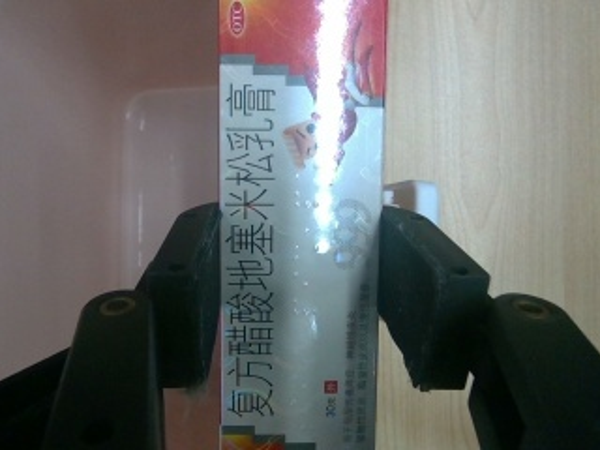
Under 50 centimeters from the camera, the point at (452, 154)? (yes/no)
Yes.

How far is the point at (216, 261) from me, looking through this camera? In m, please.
0.082

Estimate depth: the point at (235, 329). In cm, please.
8.6

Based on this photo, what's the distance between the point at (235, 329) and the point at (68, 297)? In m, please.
0.166

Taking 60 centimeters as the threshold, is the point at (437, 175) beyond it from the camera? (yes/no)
No.

